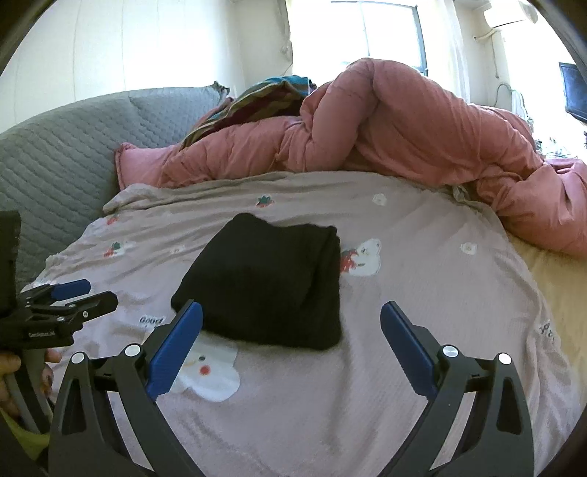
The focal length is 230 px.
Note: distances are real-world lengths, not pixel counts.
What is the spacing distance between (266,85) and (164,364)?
795 millimetres

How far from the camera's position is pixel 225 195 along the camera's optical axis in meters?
0.649

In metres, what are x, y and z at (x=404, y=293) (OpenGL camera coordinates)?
(0.152, -0.070, -0.273)

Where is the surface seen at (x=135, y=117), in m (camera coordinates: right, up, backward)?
(-0.825, 0.655, -0.840)

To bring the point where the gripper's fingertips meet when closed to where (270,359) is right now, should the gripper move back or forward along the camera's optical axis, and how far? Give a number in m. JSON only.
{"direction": "forward", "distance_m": 0.085}

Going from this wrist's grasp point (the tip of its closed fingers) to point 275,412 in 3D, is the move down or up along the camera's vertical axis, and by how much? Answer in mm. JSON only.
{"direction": "down", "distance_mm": 119}

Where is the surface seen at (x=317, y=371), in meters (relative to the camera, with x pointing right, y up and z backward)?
(0.026, -0.130, -0.198)

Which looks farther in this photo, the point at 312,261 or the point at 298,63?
the point at 298,63

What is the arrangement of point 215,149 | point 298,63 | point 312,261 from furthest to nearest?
point 298,63 → point 215,149 → point 312,261

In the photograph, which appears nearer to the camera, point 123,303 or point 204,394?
point 204,394

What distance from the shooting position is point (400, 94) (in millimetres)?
377

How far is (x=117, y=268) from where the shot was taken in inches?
15.42

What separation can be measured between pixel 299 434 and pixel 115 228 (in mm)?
739

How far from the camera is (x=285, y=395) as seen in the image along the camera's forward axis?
17.7cm

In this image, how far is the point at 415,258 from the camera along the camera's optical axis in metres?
0.326

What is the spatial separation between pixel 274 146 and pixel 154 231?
41.3 cm

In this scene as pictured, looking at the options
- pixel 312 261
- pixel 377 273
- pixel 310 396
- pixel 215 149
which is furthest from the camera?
pixel 215 149

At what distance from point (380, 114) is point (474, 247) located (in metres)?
0.419

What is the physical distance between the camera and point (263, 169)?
25.95 inches

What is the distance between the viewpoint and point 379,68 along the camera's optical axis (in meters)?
0.366

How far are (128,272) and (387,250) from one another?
1.686 feet

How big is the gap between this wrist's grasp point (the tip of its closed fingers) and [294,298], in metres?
0.093

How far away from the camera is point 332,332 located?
0.227 meters

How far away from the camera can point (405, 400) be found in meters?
0.151

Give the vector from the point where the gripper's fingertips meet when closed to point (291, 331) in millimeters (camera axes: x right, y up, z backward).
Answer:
(-2, -56, -90)

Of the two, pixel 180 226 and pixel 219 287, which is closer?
pixel 219 287

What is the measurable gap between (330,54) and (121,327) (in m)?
3.028
